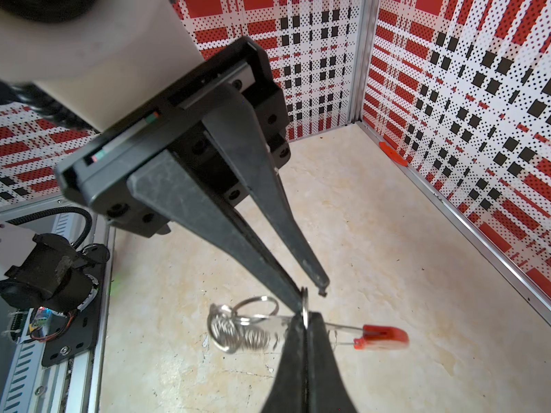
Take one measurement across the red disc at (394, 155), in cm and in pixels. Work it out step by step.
True size: about 10.8 cm
Edges: (380, 141), (404, 166)
Size in the image = sqrt((404 - 380)^2 + (166 - 141)^2) = 35 px
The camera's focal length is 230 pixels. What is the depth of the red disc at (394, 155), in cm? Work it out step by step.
Distance = focal length * true size / size in the image = 230 * 10.8 / 35 = 71.0 cm
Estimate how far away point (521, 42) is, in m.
0.37
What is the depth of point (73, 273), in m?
0.39
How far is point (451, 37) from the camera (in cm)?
46.2
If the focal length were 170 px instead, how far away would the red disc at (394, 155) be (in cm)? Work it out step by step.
Distance = focal length * true size / size in the image = 170 * 10.8 / 35 = 52.5 cm
